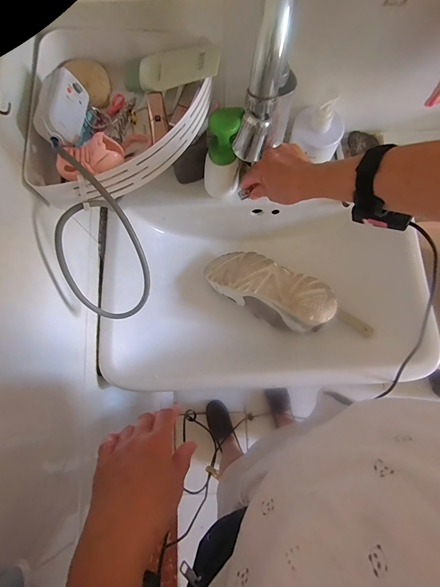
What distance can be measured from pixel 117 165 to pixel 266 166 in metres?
0.204

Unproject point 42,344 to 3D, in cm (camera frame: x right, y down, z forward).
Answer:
(-22.6, 6.5, 38.6)

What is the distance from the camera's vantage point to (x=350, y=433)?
1.018 feet

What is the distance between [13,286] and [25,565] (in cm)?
33.3

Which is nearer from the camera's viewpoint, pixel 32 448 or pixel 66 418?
pixel 32 448

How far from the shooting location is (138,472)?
0.917 feet

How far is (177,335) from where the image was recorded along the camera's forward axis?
0.621 metres

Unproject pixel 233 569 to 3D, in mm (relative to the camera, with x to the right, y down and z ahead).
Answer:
(13, 250, 274)

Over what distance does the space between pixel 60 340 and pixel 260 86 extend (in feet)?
1.271

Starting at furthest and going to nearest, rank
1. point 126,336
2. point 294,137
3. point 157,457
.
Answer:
point 126,336 → point 294,137 → point 157,457

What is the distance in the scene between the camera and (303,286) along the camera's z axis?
0.583 m

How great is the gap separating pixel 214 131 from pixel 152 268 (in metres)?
0.289

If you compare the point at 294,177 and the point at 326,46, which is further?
the point at 326,46

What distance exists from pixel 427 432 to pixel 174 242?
531mm

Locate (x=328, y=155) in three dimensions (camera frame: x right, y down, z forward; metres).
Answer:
(0.183, -0.233, 0.509)

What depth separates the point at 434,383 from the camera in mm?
1288

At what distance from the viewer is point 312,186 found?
402mm

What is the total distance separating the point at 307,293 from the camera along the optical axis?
0.571 meters

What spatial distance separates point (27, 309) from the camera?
34.5cm

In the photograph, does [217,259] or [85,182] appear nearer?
[85,182]

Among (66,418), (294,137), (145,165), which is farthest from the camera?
(294,137)

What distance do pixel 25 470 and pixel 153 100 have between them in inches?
19.94

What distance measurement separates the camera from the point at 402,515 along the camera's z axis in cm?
20.9
